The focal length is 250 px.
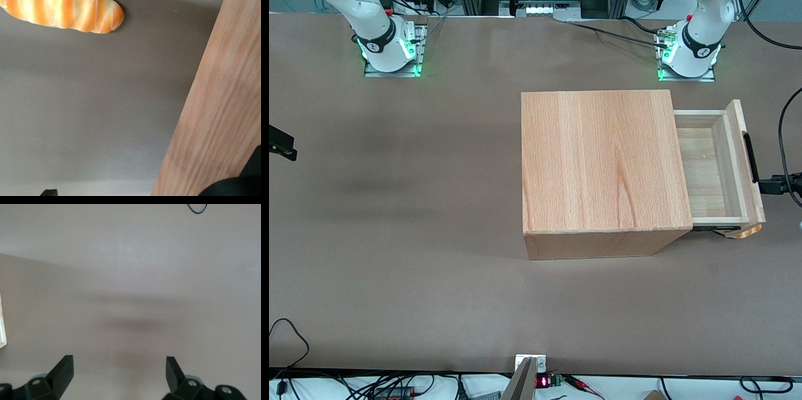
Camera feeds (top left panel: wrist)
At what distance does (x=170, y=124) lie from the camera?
0.435m

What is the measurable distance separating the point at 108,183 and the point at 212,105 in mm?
371

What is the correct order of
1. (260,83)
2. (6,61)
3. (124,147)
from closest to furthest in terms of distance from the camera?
(260,83)
(6,61)
(124,147)

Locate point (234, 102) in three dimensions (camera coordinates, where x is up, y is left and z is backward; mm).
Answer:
(-3, -63, -146)

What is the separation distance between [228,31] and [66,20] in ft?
0.606

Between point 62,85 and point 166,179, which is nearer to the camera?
point 166,179

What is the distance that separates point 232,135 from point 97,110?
0.269m

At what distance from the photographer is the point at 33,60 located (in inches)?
12.97

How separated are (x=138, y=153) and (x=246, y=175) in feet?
1.119

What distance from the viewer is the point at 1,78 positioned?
334 millimetres

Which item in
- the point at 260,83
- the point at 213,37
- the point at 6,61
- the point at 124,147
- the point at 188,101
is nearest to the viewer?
the point at 260,83

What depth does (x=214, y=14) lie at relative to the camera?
344 mm

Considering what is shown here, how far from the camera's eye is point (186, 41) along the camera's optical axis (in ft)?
1.171

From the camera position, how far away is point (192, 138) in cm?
18.1

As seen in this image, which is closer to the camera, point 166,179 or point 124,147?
point 166,179

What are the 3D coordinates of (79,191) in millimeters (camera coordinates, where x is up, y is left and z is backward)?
(-179, 97, -479)

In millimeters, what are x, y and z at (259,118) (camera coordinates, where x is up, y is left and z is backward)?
(-11, -70, -129)

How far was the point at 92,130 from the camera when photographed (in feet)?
1.336

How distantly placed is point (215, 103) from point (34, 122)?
296 mm

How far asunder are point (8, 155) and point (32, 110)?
0.309 feet

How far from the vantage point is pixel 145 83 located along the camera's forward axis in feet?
1.247

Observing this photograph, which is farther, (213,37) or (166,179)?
(166,179)

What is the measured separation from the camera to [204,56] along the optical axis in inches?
6.94
